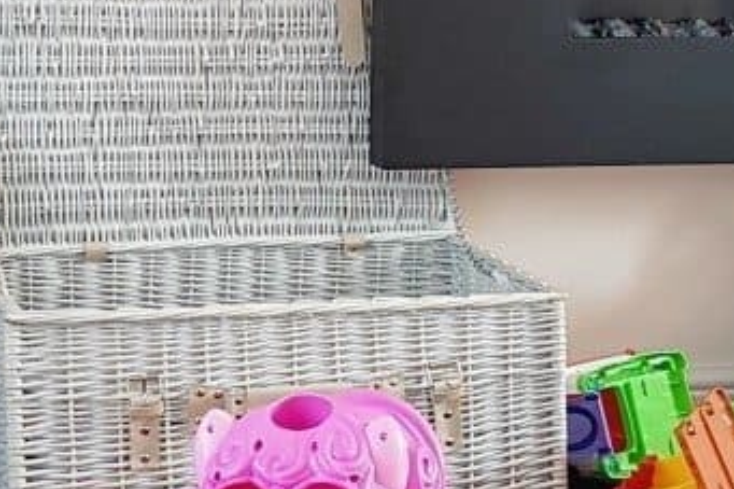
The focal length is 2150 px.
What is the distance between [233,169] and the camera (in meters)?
2.78

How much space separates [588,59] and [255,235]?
484 millimetres

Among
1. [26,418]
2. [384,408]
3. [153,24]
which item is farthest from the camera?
[153,24]

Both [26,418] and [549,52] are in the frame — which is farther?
[549,52]

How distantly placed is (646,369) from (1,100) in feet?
2.82

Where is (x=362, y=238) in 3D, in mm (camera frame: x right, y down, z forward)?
(-6, -8, 2810)

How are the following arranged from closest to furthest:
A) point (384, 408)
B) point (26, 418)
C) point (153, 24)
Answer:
point (384, 408) → point (26, 418) → point (153, 24)

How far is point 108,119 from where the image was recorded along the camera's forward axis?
8.93 ft

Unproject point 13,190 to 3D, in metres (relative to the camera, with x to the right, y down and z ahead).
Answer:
(-0.44, -0.07, 2.68)

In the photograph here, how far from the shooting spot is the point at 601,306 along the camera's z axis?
3001mm

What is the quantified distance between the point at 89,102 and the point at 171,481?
1.91 feet

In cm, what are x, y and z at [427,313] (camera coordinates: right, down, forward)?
(7, 8, 240)

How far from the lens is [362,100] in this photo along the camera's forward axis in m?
2.82

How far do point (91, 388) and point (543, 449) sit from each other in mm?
520

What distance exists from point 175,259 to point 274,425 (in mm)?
927

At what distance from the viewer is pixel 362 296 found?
2826 millimetres

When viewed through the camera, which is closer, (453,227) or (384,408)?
(384,408)

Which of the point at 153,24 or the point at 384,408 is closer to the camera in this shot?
the point at 384,408

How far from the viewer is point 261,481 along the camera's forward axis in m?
1.80

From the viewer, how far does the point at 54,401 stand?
7.57 feet

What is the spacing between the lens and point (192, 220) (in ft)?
9.07

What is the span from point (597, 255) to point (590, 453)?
45 cm

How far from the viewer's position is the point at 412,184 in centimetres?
284
